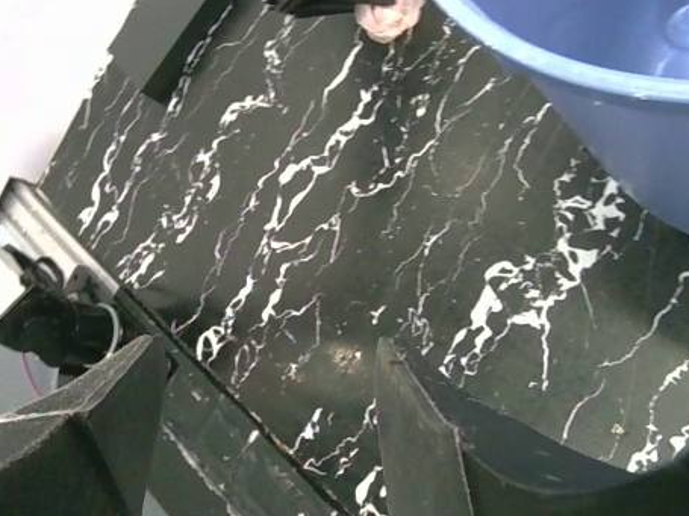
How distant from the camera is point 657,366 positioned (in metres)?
0.401

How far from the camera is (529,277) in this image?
45.3 cm

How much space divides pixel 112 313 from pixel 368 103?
0.319 meters

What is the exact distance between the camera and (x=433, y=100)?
1.725 feet

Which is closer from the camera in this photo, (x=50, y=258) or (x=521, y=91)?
(x=521, y=91)

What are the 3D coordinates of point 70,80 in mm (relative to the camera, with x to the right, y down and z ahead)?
(-340, -219, 793)

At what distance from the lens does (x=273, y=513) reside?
51.6 centimetres

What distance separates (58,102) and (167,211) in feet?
0.875

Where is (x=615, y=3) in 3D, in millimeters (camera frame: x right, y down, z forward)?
(159, -150, 400)

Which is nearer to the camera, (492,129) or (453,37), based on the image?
(492,129)

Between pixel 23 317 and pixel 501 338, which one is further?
pixel 23 317

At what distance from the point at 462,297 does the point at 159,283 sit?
31.5 cm

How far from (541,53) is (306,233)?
39.2 centimetres

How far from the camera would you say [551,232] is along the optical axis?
0.453 m

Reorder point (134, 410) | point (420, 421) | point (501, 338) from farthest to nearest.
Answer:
point (501, 338) > point (134, 410) > point (420, 421)

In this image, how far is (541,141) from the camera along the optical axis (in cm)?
47.2

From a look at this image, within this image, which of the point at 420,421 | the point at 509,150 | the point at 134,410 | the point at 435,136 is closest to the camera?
the point at 420,421

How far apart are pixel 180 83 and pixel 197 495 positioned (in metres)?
0.419

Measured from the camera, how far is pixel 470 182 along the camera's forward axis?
0.493m

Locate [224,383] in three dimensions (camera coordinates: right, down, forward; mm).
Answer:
(-106, 111, 572)

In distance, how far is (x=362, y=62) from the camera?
57.1cm

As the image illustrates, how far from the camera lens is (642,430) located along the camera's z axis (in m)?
0.397

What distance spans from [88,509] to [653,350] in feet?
1.265
